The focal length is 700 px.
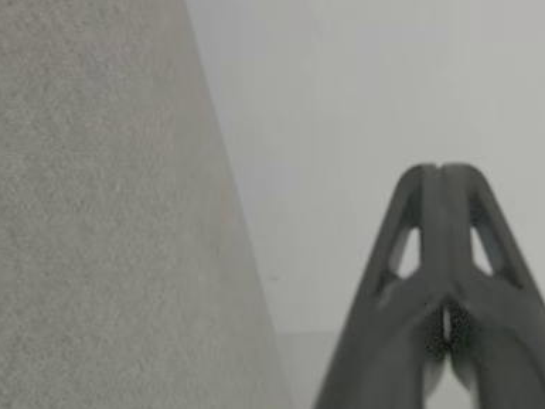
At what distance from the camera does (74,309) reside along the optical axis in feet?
0.950

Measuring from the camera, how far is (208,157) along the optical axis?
44.5 centimetres

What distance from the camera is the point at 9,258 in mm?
250

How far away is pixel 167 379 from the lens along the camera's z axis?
14.75 inches

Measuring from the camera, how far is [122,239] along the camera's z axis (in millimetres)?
324

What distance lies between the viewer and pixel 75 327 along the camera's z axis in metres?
0.290

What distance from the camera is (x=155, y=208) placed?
35.6cm
